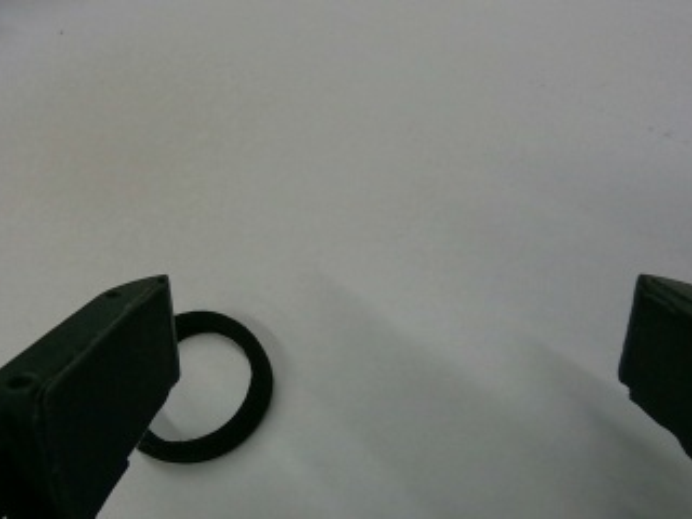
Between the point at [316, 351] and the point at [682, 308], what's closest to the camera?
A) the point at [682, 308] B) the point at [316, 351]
A
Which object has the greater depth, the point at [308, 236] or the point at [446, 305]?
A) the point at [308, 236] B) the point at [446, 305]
A
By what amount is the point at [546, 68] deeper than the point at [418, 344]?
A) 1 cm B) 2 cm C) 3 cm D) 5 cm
D
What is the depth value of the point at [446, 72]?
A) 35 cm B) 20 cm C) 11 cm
B
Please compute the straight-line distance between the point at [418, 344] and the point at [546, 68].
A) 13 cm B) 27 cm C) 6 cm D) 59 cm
A
